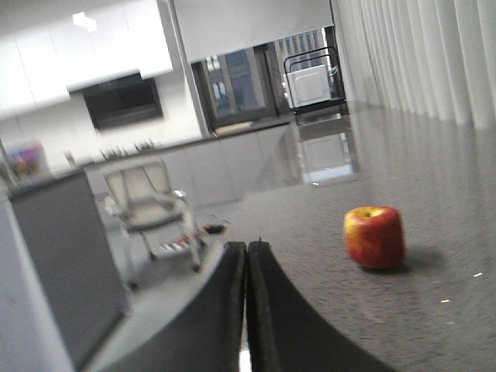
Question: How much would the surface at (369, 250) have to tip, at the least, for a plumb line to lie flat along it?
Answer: 1 degree.

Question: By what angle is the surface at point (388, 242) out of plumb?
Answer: 2 degrees.

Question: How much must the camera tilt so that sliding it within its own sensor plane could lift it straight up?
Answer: 11 degrees.

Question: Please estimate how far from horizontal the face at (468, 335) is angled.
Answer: 0 degrees.

